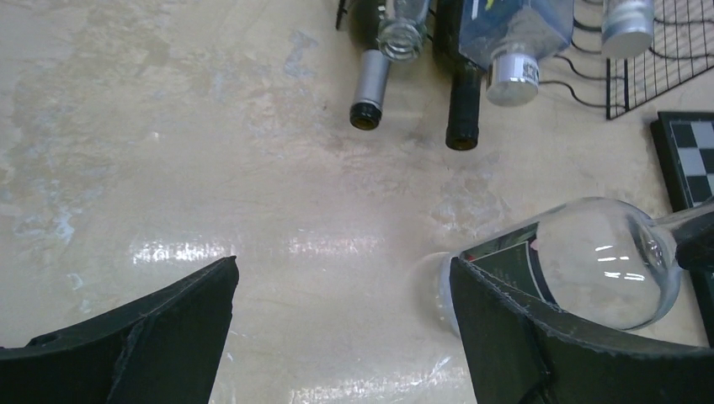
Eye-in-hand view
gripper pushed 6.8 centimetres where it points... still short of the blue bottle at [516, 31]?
Yes
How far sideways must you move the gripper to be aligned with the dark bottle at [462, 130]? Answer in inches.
Right 3.9 inches
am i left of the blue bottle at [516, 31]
Yes
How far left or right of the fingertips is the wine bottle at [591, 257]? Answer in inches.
Right 5.5 inches
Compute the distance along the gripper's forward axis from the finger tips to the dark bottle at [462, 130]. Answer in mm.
Roughly 188 millimetres
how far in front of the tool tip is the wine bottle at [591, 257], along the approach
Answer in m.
Roughly 0.034 metres
